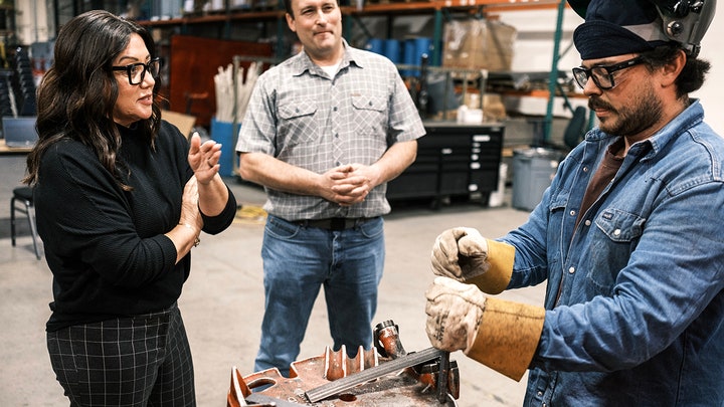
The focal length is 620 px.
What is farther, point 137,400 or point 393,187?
point 393,187

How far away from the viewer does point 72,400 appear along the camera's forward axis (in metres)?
1.60

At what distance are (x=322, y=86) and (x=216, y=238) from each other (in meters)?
3.37

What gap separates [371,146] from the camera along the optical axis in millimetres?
2305

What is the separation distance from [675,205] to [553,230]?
1.25 feet

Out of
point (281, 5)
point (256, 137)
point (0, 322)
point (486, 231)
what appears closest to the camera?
point (256, 137)

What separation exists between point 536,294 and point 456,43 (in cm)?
412

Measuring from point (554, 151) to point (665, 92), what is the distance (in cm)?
581

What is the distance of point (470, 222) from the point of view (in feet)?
20.5

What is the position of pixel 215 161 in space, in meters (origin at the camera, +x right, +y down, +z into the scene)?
(-0.38, -0.11, 1.61)

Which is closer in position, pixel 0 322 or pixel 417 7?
pixel 0 322

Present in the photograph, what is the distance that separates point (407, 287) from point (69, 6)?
15.8 m

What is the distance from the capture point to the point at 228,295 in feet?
13.3

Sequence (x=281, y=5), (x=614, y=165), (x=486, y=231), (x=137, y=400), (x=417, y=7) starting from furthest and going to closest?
(x=281, y=5) > (x=417, y=7) > (x=486, y=231) > (x=137, y=400) > (x=614, y=165)

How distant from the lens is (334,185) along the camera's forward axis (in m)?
2.12

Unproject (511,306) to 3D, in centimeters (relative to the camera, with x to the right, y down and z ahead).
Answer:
(27, 18, 111)

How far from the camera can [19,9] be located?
50.8ft

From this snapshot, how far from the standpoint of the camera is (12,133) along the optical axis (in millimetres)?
4695

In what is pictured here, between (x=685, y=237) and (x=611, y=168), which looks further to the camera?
(x=611, y=168)

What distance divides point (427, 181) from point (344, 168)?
14.7 feet

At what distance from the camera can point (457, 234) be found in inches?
56.0

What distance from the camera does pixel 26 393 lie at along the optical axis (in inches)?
110

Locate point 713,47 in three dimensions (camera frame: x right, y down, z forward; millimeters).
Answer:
(1913, -848, 3354)
